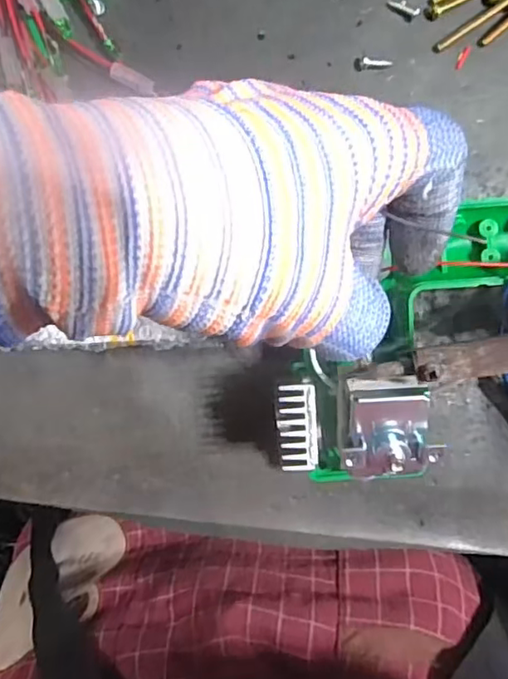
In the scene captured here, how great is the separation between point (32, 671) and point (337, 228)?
31.3 centimetres

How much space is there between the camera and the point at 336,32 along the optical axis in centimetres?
24.4

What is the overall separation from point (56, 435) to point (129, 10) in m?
0.19

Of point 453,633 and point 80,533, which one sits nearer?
point 453,633

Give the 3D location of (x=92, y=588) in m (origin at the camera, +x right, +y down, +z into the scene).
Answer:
(-0.095, 0.144, 0.352)

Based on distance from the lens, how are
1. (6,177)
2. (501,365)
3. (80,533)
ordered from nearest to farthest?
(6,177), (501,365), (80,533)

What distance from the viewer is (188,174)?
0.11 metres

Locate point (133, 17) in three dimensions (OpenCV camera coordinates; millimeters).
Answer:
(-52, -139, 235)

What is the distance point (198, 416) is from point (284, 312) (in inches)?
5.35

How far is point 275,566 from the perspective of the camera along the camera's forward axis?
33.8 cm

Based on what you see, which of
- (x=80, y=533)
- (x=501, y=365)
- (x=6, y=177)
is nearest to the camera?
(x=6, y=177)

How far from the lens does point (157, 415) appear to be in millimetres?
253

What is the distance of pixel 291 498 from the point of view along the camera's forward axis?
26.0cm

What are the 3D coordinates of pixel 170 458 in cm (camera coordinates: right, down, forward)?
(-3.6, 5.0, 25.5)

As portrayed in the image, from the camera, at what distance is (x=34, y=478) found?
0.827ft

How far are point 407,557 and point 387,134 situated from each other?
0.26 metres

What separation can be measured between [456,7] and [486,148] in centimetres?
6.4

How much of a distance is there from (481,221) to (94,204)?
0.587 ft

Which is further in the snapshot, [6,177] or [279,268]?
[279,268]

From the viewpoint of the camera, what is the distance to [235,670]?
287 mm

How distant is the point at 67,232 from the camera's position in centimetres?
9.6

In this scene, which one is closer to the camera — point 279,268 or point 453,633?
point 279,268

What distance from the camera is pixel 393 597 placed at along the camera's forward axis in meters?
0.32
